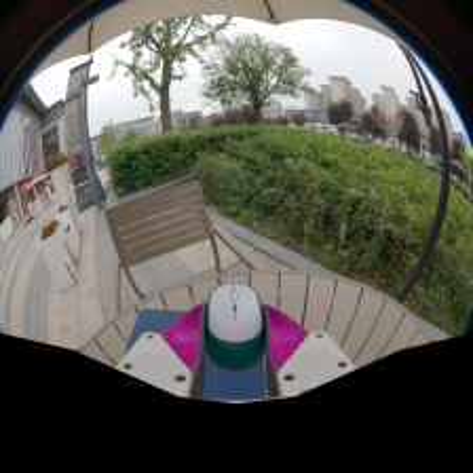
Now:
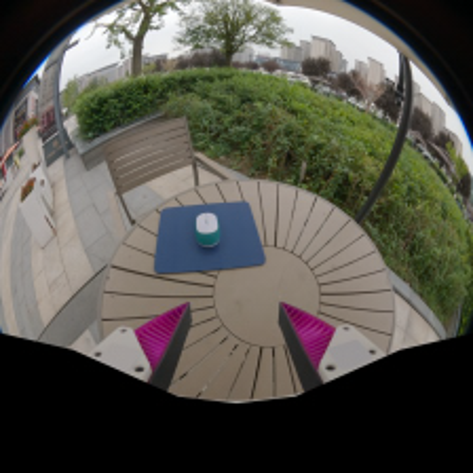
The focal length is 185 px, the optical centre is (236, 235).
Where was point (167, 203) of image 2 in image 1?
[151, 301]
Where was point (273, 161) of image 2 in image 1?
[309, 226]
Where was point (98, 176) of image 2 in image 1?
hidden
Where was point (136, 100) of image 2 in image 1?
[166, 158]
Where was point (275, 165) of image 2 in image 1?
[312, 231]
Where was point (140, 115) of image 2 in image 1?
[172, 175]
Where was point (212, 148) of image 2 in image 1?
[244, 214]
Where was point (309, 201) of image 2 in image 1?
[353, 296]
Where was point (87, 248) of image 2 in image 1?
[105, 307]
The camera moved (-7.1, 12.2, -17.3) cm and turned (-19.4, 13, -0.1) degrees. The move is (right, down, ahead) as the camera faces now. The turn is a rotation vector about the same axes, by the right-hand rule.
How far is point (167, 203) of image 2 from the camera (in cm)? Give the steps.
Match in image 1: (151, 301)
Lens distortion: too large to triangulate
Depth ~ 51.9 cm
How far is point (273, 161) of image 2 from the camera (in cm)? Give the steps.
Match in image 1: (309, 226)
Lens distortion: too large to triangulate
Depth ~ 168.3 cm
